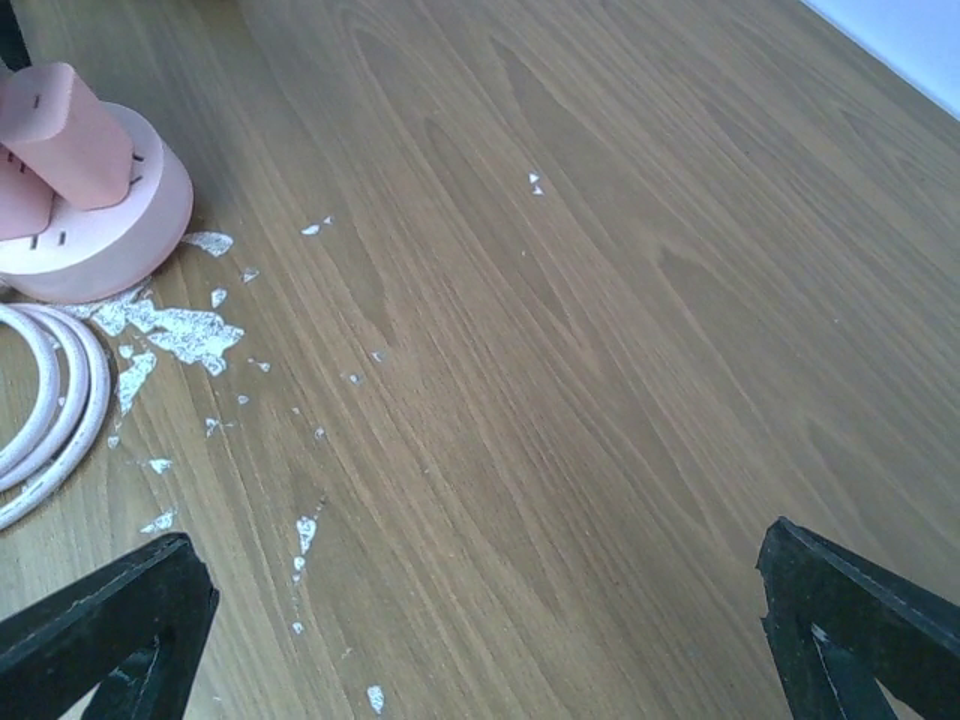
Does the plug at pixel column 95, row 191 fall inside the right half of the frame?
no
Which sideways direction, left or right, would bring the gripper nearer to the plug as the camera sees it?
left
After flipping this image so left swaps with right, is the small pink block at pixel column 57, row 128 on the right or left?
right
